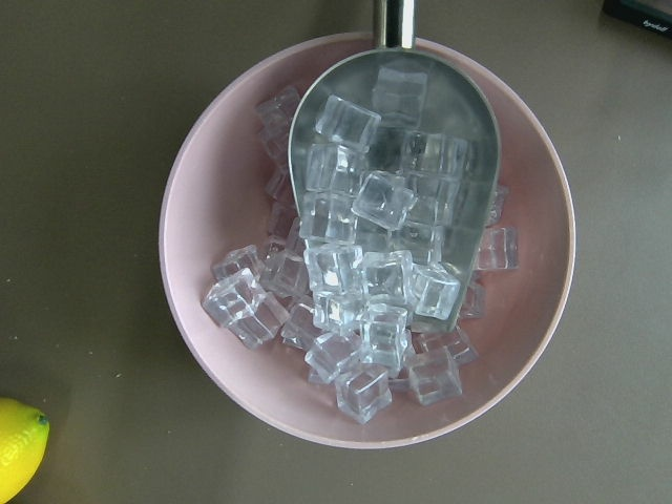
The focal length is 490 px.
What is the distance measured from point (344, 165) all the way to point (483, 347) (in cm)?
12.9

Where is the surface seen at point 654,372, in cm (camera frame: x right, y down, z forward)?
(22.4, 8.6, 34.1)

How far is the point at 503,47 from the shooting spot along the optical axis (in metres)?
0.327

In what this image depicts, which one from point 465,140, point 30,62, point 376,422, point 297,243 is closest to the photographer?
point 465,140

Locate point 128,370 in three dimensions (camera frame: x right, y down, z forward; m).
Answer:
(-0.145, 0.083, 0.336)

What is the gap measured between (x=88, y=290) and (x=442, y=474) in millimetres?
278

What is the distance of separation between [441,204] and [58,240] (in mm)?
259

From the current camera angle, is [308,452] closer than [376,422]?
No

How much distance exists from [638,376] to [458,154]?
0.230 m

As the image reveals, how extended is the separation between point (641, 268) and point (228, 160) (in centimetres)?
28.6

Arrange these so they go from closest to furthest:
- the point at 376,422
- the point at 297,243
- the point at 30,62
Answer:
the point at 376,422 < the point at 297,243 < the point at 30,62

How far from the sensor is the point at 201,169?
248 millimetres

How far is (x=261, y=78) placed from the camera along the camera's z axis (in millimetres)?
236

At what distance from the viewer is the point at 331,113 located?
0.237m

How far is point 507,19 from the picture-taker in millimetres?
326

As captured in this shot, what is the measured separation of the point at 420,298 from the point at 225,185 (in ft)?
0.416

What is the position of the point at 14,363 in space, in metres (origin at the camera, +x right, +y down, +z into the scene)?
(-0.224, 0.079, 0.335)

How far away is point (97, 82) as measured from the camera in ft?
1.066

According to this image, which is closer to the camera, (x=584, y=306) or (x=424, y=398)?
(x=424, y=398)

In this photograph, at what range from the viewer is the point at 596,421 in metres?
0.342

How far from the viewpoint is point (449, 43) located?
12.85 inches

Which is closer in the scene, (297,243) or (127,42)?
(297,243)

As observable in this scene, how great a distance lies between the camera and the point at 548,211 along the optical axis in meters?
0.249
